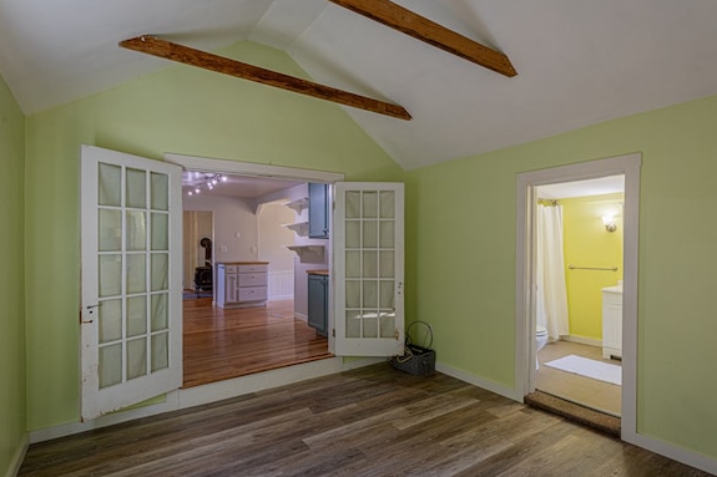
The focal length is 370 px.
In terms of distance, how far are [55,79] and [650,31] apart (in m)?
3.72

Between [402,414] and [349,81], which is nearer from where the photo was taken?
[402,414]

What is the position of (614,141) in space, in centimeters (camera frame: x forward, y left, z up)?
(272, -194, 74)

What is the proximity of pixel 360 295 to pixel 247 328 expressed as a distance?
2556 mm

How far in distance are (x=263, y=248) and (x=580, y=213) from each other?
7.30m

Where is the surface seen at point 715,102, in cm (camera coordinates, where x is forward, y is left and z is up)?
(223, -224, 85)

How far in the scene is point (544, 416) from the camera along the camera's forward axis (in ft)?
9.85

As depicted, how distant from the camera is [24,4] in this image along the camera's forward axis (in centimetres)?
177

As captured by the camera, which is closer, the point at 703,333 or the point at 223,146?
the point at 703,333

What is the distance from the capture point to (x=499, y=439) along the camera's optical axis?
266cm

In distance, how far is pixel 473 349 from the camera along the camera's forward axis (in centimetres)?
379

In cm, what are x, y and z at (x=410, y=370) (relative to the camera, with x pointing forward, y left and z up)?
(404, -59, -148)

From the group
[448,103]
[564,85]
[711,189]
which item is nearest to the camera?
[711,189]

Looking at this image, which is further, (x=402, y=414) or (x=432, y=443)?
(x=402, y=414)

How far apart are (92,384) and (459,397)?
3.00 metres

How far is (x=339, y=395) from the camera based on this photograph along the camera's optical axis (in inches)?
139

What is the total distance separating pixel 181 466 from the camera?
243cm

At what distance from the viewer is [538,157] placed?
3.25m

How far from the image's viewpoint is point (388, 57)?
10.7 ft

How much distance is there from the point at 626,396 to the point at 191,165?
13.2 feet

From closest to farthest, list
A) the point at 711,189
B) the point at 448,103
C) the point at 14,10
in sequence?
the point at 14,10
the point at 711,189
the point at 448,103

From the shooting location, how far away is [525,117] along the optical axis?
3097 mm

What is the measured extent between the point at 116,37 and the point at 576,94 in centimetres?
318
